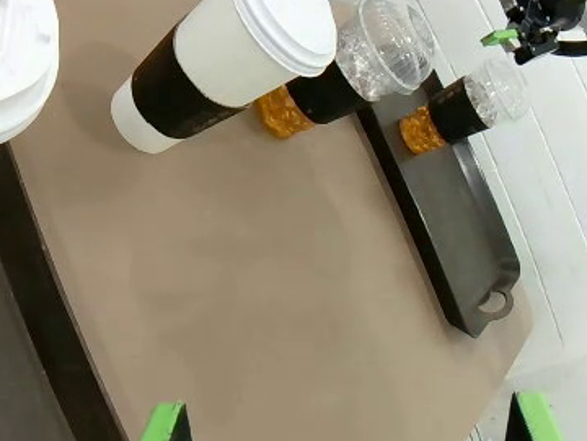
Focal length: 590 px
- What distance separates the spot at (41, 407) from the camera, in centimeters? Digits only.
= 30.4
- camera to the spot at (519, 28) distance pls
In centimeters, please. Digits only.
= 58.4
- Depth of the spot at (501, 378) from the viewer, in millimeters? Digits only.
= 794
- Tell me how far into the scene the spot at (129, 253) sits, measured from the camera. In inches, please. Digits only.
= 15.6
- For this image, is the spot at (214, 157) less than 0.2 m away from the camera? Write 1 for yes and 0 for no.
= 0
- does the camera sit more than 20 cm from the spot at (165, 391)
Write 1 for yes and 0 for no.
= 1
